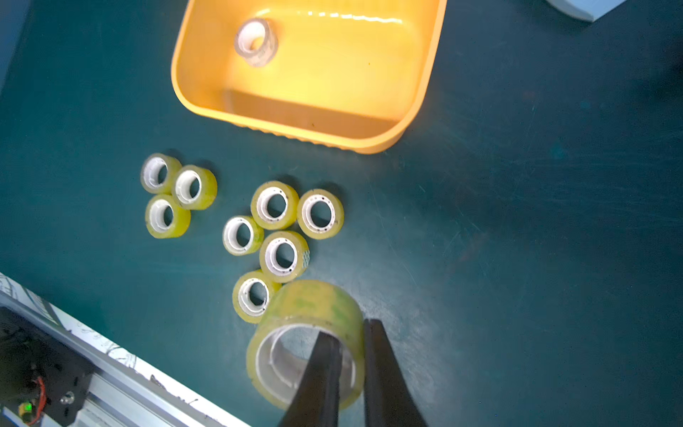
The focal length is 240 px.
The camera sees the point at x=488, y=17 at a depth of 24 cm.
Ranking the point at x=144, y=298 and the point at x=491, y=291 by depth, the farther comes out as the point at x=144, y=298.
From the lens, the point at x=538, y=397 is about 20 cm away.
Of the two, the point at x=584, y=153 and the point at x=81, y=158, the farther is the point at x=81, y=158.
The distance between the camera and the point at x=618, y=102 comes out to 21 cm.
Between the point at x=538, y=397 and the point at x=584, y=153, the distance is 20 cm.
